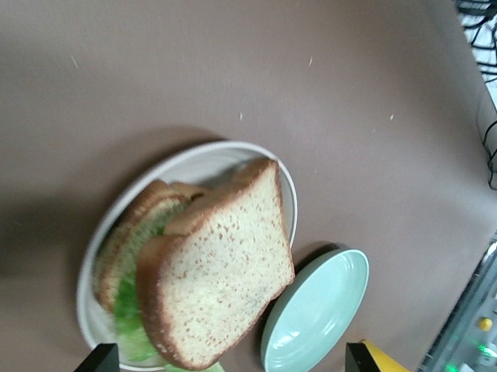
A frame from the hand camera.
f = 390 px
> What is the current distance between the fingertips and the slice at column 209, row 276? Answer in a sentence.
It's 0.104 meters.
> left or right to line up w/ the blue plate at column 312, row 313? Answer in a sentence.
I'm going with right.
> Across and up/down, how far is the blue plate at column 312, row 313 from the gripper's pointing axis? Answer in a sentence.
The gripper should go 0.084 meters to the right and 0.115 meters down.
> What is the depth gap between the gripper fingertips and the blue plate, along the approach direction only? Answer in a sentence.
The blue plate is 0.350 meters ahead.
